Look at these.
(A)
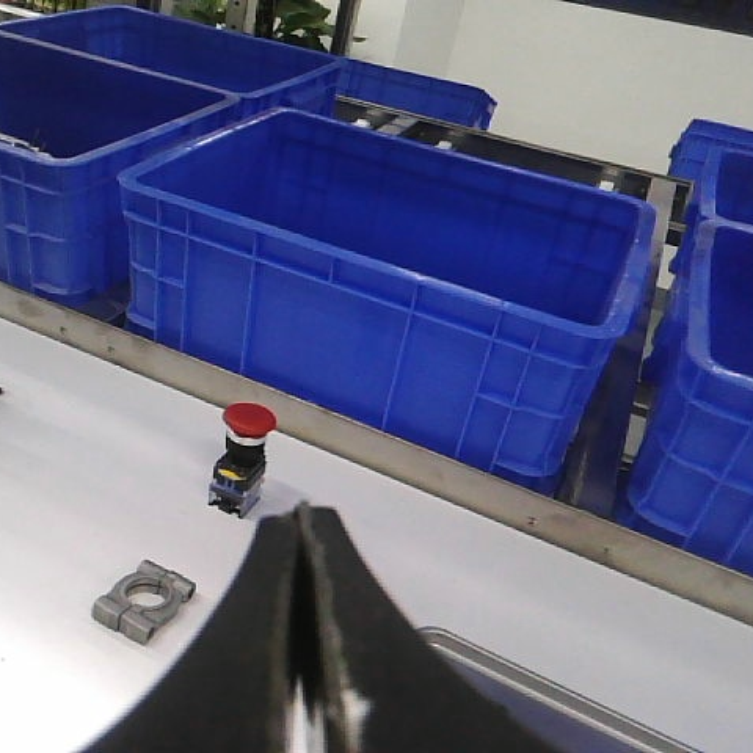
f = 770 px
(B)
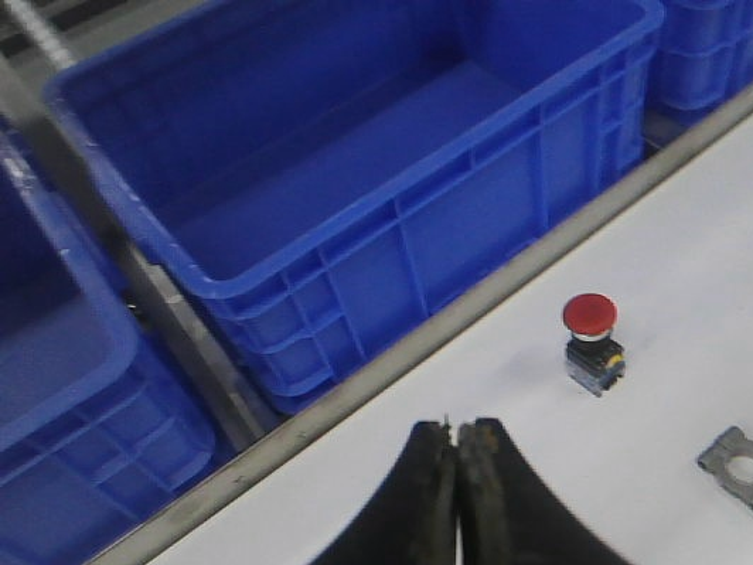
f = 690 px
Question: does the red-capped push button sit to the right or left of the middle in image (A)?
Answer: left

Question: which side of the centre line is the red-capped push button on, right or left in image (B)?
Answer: right

